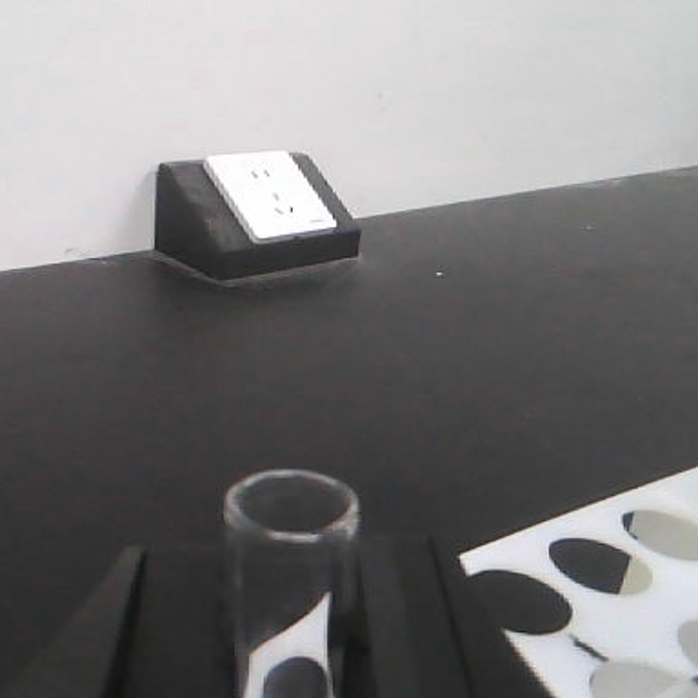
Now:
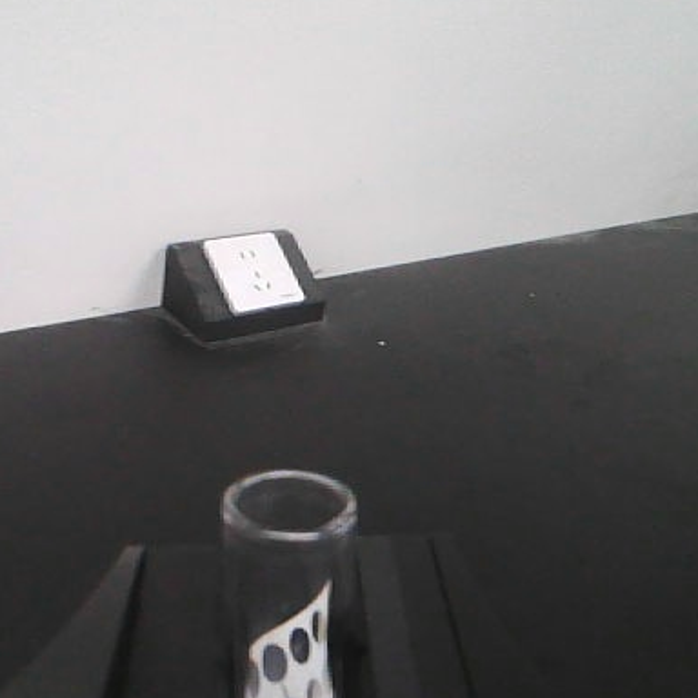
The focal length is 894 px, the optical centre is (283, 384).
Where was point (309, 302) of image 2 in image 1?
[343, 230]
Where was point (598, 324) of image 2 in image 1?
[677, 250]
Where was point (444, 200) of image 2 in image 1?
[471, 128]
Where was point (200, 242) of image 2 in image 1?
[201, 160]
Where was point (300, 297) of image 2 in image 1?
[332, 223]
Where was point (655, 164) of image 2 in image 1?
[679, 101]
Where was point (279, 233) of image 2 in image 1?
[294, 154]
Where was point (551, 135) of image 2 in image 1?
[580, 55]
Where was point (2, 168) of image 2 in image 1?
out of view
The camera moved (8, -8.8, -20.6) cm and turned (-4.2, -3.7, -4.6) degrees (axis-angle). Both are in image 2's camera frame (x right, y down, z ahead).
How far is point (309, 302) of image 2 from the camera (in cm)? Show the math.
Match in image 1: (343, 230)
Lens distortion: small
Corrected for the turn = (343, 230) rotated by (4.2, 3.7, 4.6) degrees = (418, 168)
Disparity in y = 168 - 302 = -134 px
Pixels from centre = 168 - 384 = -216 px
Depth = (focal length × move down - pixels from centre × move ahead) / disparity = (894 × (-8.8) - (-216) × (-20.6)) / (-134) = (-7867.2 - 4449.6) / (-134) = -12316.8 / (-134) = 91.9 cm
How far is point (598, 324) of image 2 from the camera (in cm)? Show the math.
Match in image 1: (677, 250)
Lens distortion: small
Corrected for the turn = (677, 250) rotated by (4.2, 3.7, 4.6) degrees = (766, 213)
Disparity in x = 766 - 598 = 168 px
Pixels from centre = 766 - 283 = 483 px
Depth = (focal length × move right - pixels from centre × move ahead) / disparity = (894 × 8 - 483 × (-20.6)) / 168 = (7152 - (-9949.8)) / 168 = 17101.8 / 168 = 101.8 cm
